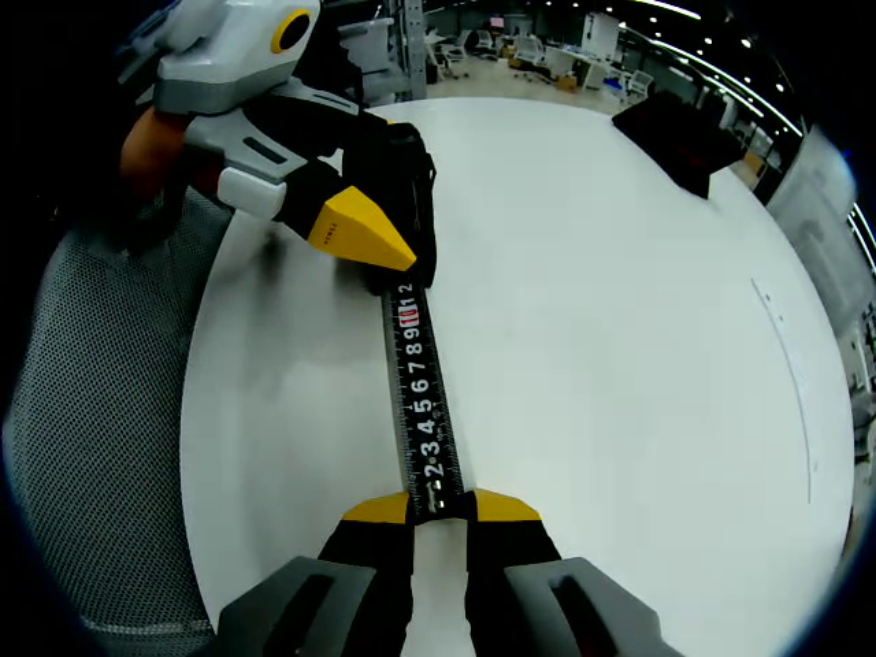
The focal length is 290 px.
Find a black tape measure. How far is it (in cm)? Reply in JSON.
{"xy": [427, 448], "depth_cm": 11.3}
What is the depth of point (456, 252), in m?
0.190
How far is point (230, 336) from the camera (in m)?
0.164
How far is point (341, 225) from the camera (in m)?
0.118
